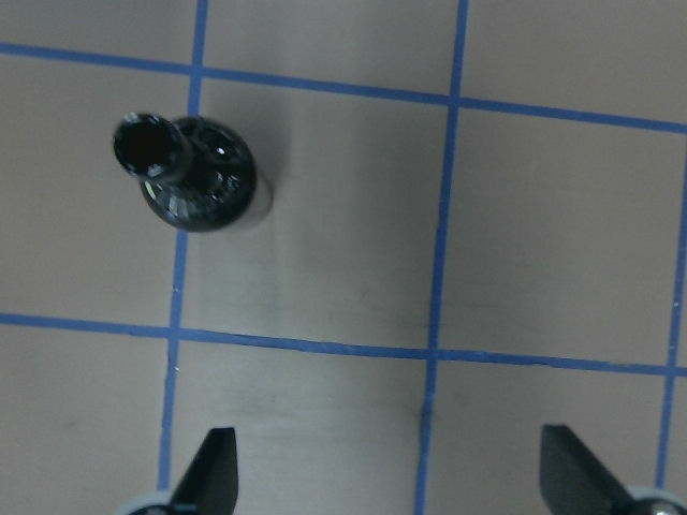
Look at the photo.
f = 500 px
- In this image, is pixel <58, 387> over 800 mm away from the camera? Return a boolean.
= false
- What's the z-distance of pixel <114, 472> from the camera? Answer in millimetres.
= 455
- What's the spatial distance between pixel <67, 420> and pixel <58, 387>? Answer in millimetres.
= 31
